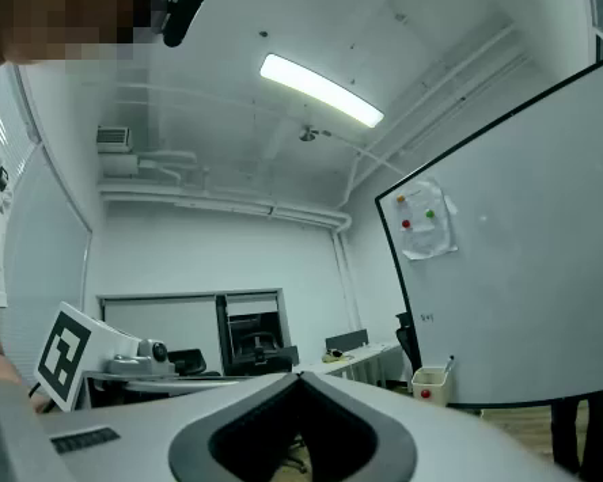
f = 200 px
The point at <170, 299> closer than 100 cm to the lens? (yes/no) No
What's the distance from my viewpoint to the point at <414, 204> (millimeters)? 751 mm
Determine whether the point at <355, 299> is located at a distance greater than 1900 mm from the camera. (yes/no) Yes
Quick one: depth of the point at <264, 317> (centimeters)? 256.5 cm
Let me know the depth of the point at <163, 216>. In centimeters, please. 236.6 cm
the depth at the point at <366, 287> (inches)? 122.3 in
